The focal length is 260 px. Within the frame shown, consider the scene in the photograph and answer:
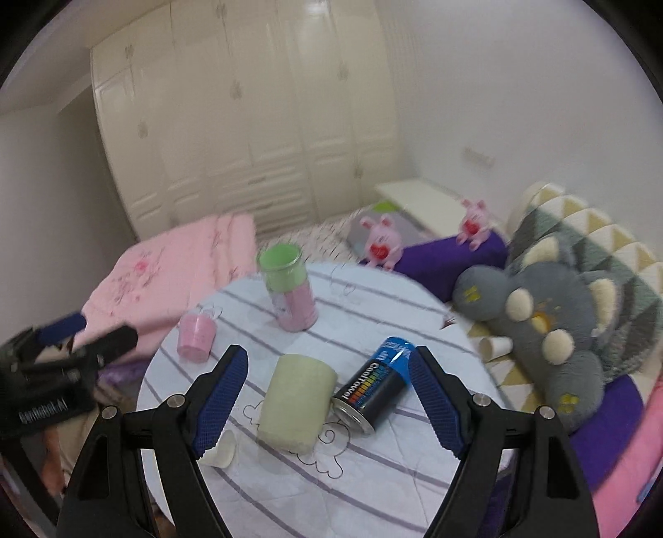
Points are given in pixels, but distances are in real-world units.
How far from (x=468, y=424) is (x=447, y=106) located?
1.62m

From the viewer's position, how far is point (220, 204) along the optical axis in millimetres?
1832

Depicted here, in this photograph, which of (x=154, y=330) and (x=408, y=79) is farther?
(x=408, y=79)

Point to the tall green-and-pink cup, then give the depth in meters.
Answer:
(290, 289), 0.361 meters

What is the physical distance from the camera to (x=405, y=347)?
0.922 feet

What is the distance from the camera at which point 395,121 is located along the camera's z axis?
1711 mm

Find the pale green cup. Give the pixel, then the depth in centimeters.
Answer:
(296,403), 24.6 centimeters

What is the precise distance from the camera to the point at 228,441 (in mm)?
258

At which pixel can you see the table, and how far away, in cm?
(373, 476), 21.5 cm

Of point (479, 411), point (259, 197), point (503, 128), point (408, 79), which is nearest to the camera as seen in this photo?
point (479, 411)

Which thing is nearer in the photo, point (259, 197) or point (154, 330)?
point (154, 330)

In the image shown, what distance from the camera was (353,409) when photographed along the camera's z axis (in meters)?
0.23

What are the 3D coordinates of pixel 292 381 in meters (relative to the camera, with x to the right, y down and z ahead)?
(-0.037, 0.107, 0.262)

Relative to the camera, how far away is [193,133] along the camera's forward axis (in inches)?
57.69

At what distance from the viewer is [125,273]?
3.298 ft

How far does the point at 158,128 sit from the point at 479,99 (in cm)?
210.1

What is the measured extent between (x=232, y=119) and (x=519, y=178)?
1.83m

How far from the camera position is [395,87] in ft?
4.89

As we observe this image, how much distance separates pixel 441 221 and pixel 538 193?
1.790 ft

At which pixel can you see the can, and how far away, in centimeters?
(375, 385), 25.1 centimeters

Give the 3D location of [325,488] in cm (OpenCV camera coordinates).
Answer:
(-0.2, 22.3, 21.1)
